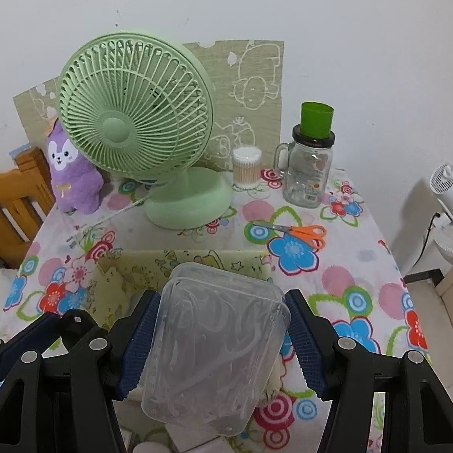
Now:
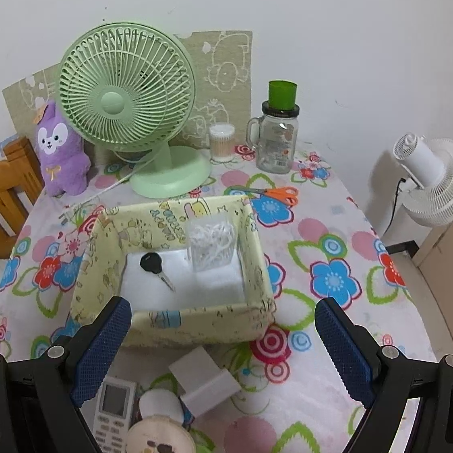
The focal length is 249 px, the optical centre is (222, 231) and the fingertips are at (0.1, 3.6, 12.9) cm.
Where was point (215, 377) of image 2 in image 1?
[210, 443]
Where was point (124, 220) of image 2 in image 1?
[127, 265]
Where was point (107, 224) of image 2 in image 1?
[109, 269]
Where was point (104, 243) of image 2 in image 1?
[105, 288]
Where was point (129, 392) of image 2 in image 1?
[124, 442]
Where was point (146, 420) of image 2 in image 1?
out of view
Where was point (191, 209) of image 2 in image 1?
[202, 262]
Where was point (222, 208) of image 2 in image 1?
[237, 264]
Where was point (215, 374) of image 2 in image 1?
[211, 439]
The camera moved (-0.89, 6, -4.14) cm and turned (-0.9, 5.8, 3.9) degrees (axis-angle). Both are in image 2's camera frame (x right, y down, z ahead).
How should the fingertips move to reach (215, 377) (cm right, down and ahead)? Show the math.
Match in image 1: (210, 443)
Lens distortion: too large to triangulate
Depth by eye ~ 21.5 cm
Right of the camera ~ -0.7 cm
Down from the camera ~ 14.4 cm
From the fingertips = (right, down, depth) - fingertips = (-0.7, 14.4, 21.5) - (0.1, 3.6, 12.9) = (-0.8, 10.8, 8.6) cm
Between the fingers? no
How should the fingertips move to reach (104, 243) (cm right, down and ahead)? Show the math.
Match in image 1: (105, 288)
Lens distortion: too large to triangulate
Depth by eye ~ 29.2 cm
Right of the camera ~ -15.0 cm
Down from the camera ~ 1.5 cm
From the fingertips = (right, down, depth) - fingertips = (-15.0, 1.5, 29.2) - (0.1, 3.6, 12.9) = (-15.1, -2.1, 16.3) cm
Between the fingers? no
